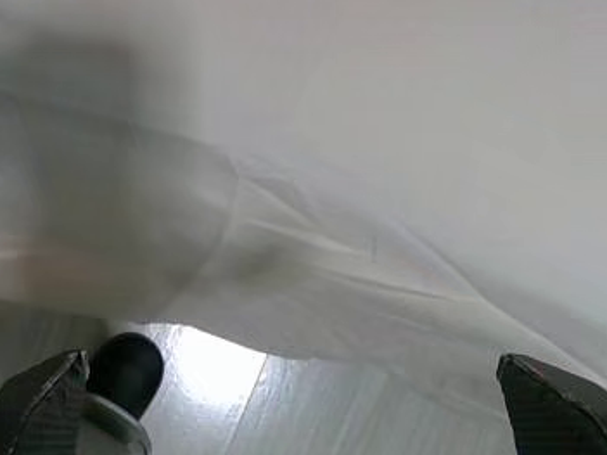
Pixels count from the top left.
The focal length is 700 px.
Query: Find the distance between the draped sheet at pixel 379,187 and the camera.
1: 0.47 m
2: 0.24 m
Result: 2
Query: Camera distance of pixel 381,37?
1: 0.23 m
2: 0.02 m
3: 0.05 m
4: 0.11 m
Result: 1
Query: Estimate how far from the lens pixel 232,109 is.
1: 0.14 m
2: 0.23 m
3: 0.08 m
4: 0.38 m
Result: 2
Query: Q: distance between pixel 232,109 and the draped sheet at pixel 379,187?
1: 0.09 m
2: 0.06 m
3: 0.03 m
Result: 2
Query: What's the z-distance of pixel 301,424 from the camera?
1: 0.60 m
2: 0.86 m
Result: 2
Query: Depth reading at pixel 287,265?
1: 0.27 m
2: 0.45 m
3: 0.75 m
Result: 1
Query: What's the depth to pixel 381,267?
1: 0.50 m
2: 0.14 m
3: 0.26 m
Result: 3
